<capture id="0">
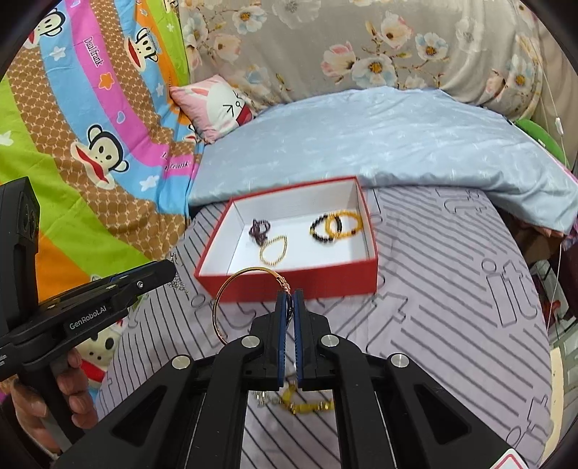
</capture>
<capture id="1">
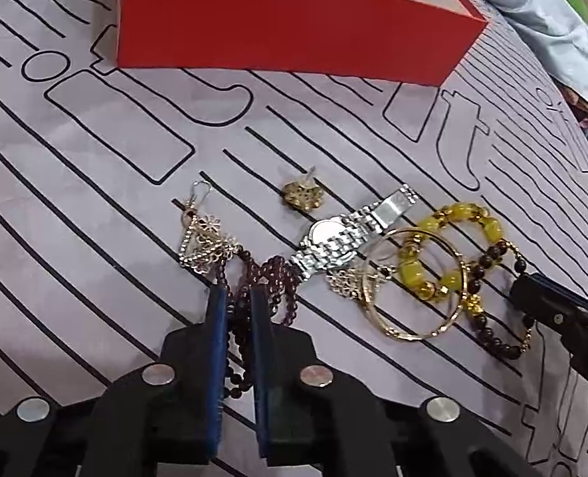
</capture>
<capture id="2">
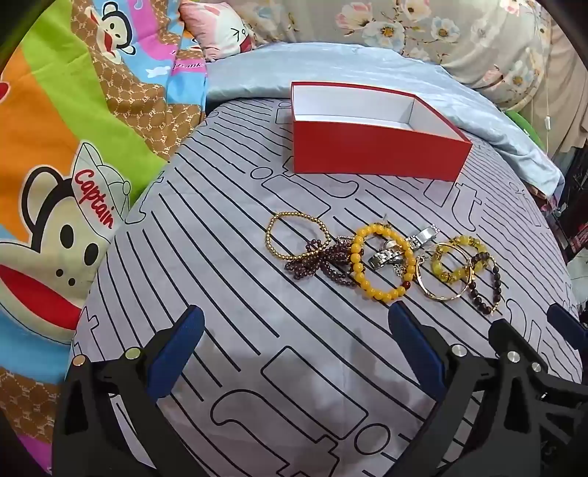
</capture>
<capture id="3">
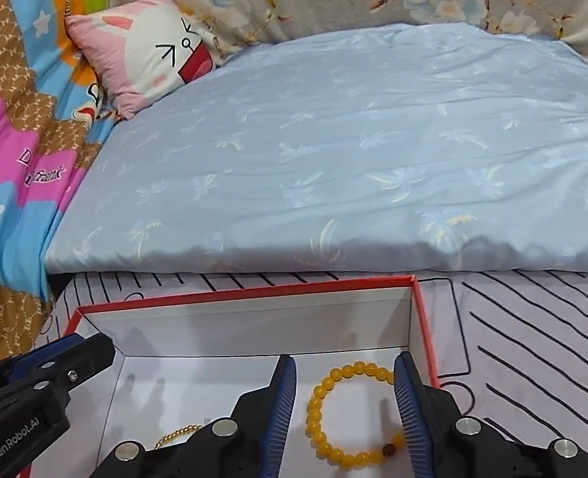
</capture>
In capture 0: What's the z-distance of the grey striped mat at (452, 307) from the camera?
I'd estimate 8.3 inches.

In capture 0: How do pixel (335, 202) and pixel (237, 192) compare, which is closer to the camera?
Should be pixel (335, 202).

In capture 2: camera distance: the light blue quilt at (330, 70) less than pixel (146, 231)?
Nope.

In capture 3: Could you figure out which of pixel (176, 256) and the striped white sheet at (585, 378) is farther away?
The farther one is pixel (176, 256).

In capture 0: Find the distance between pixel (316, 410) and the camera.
Pixel (316, 410) sits about 7.2 inches away.

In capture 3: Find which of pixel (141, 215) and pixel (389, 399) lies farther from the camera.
Pixel (141, 215).

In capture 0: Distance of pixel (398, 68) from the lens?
Depth: 28.9 inches.

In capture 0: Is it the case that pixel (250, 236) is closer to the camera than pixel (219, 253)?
Nope.

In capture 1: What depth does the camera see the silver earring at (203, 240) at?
Depth: 6.4 inches.

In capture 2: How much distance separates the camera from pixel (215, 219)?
8.3 inches.

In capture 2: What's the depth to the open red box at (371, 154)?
The open red box at (371, 154) sits about 9.0 inches away.

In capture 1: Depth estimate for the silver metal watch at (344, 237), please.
Depth: 7.2 inches.

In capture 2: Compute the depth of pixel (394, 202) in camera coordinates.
The camera is 8.9 inches from pixel (394, 202).

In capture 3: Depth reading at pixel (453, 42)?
About 25.1 inches from the camera.

